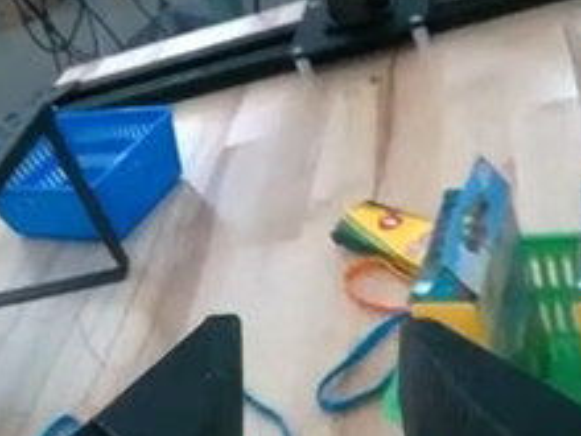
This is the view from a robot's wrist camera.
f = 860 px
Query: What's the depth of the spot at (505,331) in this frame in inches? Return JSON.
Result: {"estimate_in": 13.1}
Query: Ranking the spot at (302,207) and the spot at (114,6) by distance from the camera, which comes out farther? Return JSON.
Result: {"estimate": "spot at (114,6)"}
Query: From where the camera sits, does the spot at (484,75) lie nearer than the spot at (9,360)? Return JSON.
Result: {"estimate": false}
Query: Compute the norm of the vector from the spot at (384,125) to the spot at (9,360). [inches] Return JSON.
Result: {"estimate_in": 12.5}
